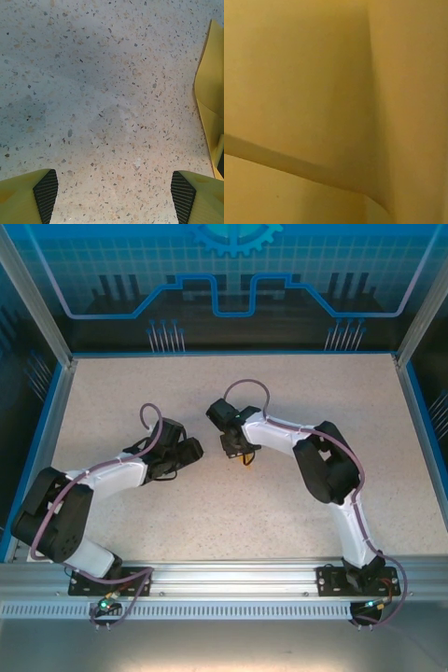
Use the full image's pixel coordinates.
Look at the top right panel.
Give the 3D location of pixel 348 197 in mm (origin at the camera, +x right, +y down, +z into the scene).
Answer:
(3, 18, 88)

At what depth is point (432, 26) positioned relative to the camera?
3.36 inches

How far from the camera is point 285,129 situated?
88 millimetres

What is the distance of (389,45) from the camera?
86mm

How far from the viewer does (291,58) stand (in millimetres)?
87

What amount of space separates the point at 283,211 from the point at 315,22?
40mm

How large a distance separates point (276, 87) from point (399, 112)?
2.6 centimetres

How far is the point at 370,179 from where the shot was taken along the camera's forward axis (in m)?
0.088

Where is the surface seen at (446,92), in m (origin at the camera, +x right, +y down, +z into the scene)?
(0.023, -0.004, 0.086)

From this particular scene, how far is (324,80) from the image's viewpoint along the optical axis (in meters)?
0.088

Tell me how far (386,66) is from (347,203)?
3.0 cm

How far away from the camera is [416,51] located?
0.085 metres

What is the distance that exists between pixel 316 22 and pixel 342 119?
0.066 feet

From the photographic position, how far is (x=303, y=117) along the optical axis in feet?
0.288
